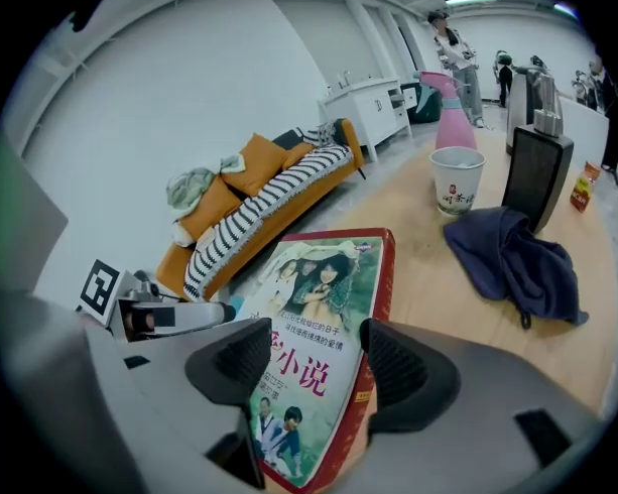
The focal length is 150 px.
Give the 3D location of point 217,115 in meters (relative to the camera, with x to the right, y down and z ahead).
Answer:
(-0.872, -1.224, 1.026)

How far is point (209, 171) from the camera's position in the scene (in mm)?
1055

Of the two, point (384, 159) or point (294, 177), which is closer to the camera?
point (294, 177)

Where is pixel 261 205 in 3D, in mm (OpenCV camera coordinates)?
(-320, -281, 984)

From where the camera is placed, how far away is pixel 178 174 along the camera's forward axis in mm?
1093

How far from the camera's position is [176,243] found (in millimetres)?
1078

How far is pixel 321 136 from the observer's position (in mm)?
1175

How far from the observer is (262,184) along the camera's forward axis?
1229 millimetres

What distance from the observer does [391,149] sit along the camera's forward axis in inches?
62.82

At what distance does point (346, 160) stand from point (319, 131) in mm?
438

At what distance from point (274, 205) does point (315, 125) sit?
4.283ft

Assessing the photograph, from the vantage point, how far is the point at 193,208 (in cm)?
105.9

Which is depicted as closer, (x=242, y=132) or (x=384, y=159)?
(x=242, y=132)

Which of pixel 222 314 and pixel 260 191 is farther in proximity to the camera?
pixel 260 191

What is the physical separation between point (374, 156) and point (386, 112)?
2.039 feet

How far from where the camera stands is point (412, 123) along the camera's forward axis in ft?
6.726

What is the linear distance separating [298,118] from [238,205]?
3.872 feet

